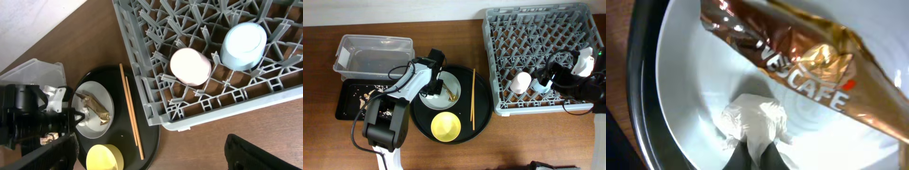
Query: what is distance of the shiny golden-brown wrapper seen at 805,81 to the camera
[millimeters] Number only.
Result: 93
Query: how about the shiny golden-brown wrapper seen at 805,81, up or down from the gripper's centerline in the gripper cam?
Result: up
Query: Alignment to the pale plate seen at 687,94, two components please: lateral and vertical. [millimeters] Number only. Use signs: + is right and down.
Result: -49, -19
